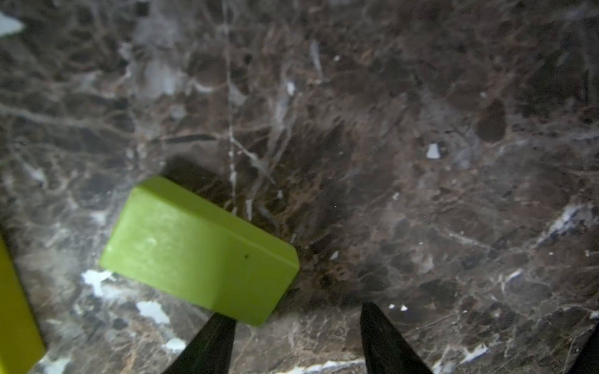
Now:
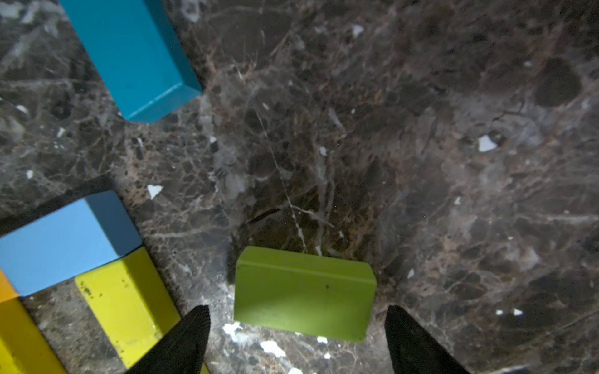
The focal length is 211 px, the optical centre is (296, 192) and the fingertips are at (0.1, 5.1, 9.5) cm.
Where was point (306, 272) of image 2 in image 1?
[225, 231]
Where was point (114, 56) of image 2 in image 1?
out of view
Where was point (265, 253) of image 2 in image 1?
[175, 190]
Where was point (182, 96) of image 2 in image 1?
out of view
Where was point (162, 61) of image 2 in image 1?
out of view
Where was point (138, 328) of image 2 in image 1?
out of view
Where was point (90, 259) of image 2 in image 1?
out of view
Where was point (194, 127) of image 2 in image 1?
out of view
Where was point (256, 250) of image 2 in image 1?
[164, 183]
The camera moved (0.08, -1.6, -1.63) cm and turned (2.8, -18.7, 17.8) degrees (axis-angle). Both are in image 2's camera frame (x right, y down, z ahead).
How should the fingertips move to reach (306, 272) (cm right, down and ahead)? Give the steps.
Same point in image 1: (225, 231)
Lens distortion: small, but non-square pixels can throw off triangulation
Depth ≈ 8.8 cm
Right of the camera ≈ 0.4 cm
Down from the camera ≈ 3.1 cm
From the fingertips = (right, down, depth) - fingertips = (0.4, 3.1, 8.8) - (0.1, 5.1, 9.5) = (0.3, -2.0, -0.7) cm
Would the fingertips close on that exact spot? no
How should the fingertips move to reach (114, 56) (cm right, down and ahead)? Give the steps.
Same point in image 1: out of view, so can't triangulate
Depth ≈ 7.7 cm
Right of the camera ≈ -6.7 cm
Down from the camera ≈ -4.7 cm
From the fingertips = (right, down, depth) - fingertips = (-6.7, -4.7, 7.7) - (0.1, 5.1, 9.5) = (-6.8, -9.8, -1.8) cm
Would the fingertips close on that exact spot? no
